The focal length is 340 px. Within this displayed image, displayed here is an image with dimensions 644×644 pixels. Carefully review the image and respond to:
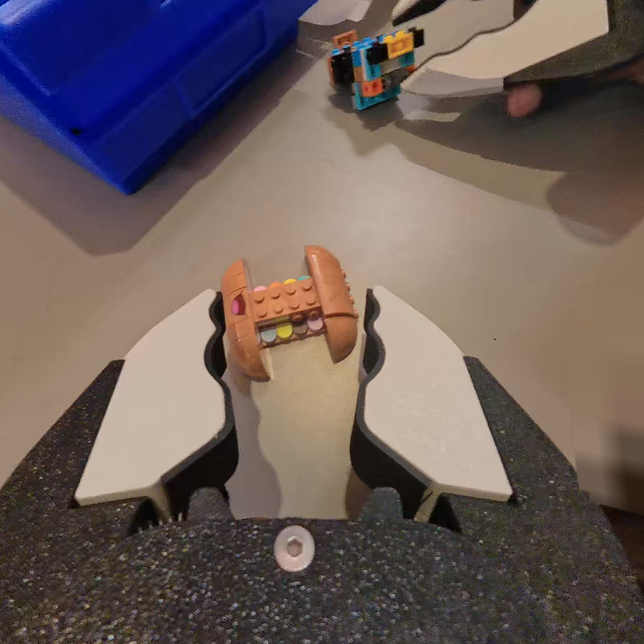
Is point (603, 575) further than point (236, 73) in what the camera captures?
No

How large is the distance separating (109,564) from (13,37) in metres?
0.174

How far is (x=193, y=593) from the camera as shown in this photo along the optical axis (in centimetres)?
4.5

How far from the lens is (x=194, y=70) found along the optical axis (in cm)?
18.4

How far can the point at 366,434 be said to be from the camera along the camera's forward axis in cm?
7.2

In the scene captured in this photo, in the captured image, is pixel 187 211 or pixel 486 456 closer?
pixel 486 456

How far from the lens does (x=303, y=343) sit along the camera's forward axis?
0.570 feet

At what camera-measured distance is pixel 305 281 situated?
0.166 meters

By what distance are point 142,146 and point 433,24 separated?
237 millimetres

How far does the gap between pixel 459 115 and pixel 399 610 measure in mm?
261

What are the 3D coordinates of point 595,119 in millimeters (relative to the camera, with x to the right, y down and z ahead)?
(164, -123, 219)

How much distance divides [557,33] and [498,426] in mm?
195

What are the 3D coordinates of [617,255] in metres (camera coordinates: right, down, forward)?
(0.148, -0.034, 0.185)

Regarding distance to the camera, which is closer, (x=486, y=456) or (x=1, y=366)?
(x=486, y=456)

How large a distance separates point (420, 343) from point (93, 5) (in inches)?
7.16

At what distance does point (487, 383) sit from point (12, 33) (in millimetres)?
195

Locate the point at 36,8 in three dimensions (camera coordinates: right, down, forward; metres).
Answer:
(-0.105, -0.115, 0.115)

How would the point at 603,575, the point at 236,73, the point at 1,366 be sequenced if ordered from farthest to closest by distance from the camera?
the point at 236,73 → the point at 1,366 → the point at 603,575

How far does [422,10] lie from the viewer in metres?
0.192

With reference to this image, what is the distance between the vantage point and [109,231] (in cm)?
20.4

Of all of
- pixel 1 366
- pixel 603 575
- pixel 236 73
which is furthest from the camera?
pixel 236 73

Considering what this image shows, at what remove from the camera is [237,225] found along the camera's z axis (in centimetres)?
20.2

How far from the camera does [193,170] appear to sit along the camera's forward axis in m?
0.219
